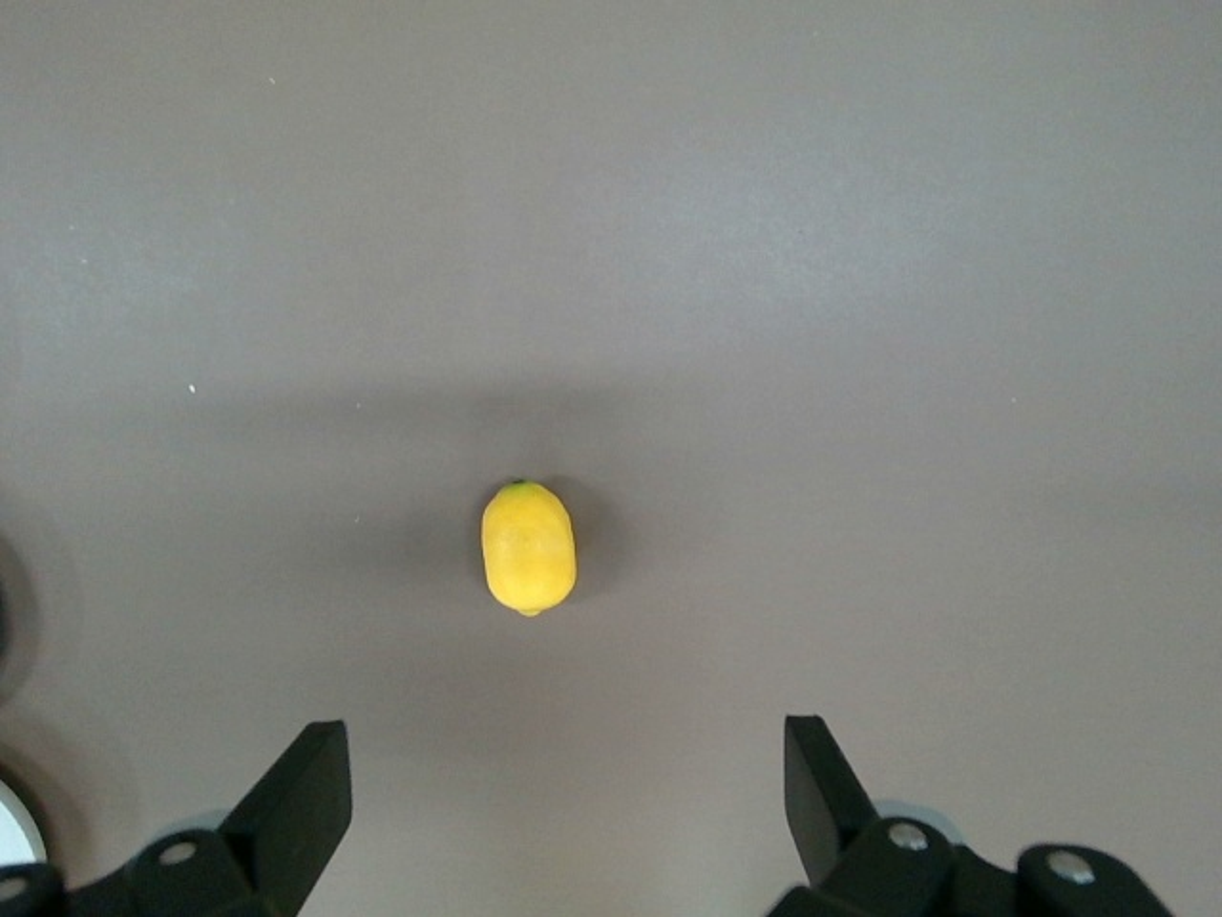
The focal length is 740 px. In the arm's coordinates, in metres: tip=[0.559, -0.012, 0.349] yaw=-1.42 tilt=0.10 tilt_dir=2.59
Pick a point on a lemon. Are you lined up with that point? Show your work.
Lemon: pixel (527, 530)
Spot straight below the gripper: (627, 451)
Offset right in the picture: about -0.060 m
Offset up in the picture: about -0.039 m
Picture right, in the arm's axes = (cos(yaw), sin(yaw)) = (cos(-1.42), sin(-1.42)) = (0.150, -0.989)
Picture up, in the arm's axes = (-sin(yaw), cos(yaw)) = (0.989, 0.150)
Move = offset right * picture right + offset up * picture up = -0.060 * (0.150, -0.989) + (-0.039) * (0.989, 0.150) = (-0.048, 0.053) m
Target = tip + move = (0.559, -0.012) + (-0.048, 0.053) = (0.511, 0.041) m
Length of the move = sqrt((-0.048)^2 + 0.053^2) = 0.072 m
Lined up (within 0.02 m)? 0.072 >= 0.02, so no
